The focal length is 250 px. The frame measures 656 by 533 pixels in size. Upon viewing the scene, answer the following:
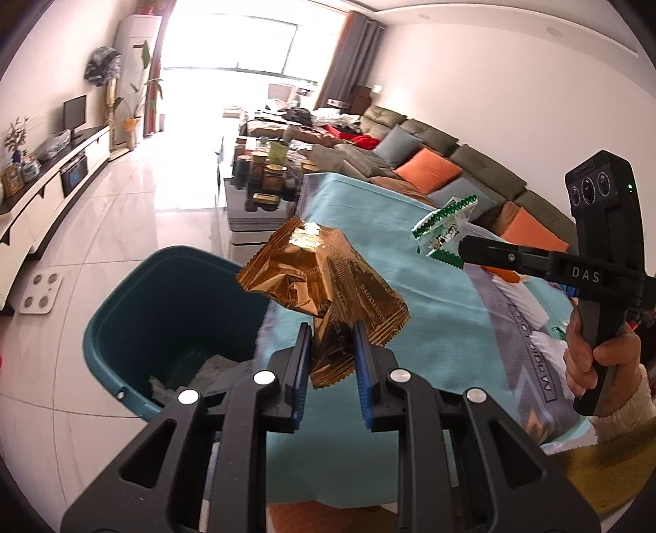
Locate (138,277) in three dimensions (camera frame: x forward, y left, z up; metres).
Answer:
(0.224, 0.218, -0.015)

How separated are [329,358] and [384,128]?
279.6 centimetres

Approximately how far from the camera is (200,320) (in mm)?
304

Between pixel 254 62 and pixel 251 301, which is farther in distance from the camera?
pixel 254 62

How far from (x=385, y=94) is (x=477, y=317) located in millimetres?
3455

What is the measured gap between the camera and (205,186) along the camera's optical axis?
172.6 cm

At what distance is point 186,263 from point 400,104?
3175 mm

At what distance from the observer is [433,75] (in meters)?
2.05

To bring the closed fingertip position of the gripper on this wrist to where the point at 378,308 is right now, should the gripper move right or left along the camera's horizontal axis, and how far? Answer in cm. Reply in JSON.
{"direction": "right", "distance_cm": 2.7}

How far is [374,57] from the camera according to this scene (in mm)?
2765

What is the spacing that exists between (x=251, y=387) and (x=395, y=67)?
3700mm

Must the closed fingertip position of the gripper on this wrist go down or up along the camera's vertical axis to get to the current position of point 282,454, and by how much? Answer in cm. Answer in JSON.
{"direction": "down", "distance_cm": 7.2}

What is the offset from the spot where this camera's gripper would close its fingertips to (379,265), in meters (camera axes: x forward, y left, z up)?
(0.134, -0.051, 0.033)

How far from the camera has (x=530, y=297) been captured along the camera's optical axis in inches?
12.54

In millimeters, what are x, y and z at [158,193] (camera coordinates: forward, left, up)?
(1481, 1273, 518)

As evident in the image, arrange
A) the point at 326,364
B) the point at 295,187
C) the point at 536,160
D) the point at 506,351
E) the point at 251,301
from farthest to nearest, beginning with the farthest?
1. the point at 536,160
2. the point at 295,187
3. the point at 251,301
4. the point at 506,351
5. the point at 326,364

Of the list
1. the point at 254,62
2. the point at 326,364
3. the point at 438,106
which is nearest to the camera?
the point at 326,364

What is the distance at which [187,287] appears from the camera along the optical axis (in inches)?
10.86

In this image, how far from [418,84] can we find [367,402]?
3.21m

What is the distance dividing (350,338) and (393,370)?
0.04 m

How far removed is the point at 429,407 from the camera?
0.06 metres

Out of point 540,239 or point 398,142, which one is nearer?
point 540,239

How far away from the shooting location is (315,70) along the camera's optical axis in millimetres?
3646

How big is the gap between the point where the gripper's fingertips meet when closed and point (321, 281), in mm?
26

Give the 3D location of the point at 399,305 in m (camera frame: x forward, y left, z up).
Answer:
(0.146, -0.041, -0.025)

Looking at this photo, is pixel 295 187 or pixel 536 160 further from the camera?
pixel 536 160

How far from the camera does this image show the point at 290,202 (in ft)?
3.32
